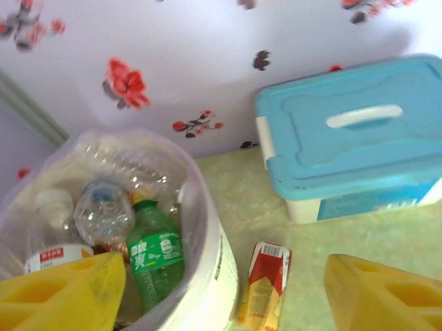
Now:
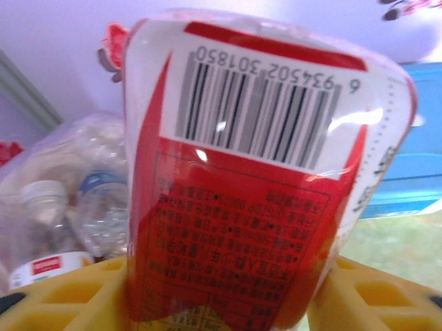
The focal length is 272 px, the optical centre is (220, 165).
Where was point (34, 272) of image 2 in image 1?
[41, 261]
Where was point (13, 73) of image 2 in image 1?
[35, 109]
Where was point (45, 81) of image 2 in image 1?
[62, 113]
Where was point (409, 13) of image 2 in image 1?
[375, 14]
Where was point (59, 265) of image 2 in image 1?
[61, 255]
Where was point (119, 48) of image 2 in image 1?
[119, 78]
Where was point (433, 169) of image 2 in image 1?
[412, 153]
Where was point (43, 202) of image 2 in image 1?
[53, 209]
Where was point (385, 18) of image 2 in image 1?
[353, 21]
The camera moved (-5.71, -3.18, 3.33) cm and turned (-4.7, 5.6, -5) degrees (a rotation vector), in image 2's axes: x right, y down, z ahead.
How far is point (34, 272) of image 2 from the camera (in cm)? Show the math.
Match in image 1: (41, 261)
Lens distortion: small
Without the rotation = (41, 261) rotated by (4.7, -5.6, 5) degrees = (-2, 225)
Parallax in y = 225 - 272 = -47 px
Pixels from centre = 225 - 165 = 60 px
Depth = (focal length × move down - pixels from centre × move ahead) / parallax = (272 × (-3.18) - 60 × 3.33) / (-47) = (-864.96 - 199.8) / (-47) = -1064.76 / (-47) = 22.7 cm
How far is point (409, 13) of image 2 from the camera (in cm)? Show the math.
Match in image 1: (375, 14)
Lens distortion: small
Without the rotation = (375, 14) rotated by (4.7, -5.6, 5) degrees = (361, 6)
Parallax in x = 361 - 409 = -48 px
Pixels from centre = 361 - 220 = 141 px
Depth = (focal length × move right - pixels from centre × move ahead) / parallax = (272 × (-5.71) - 141 × 3.33) / (-48) = (-1553.12 - 469.53) / (-48) = -2022.65 / (-48) = 42.1 cm
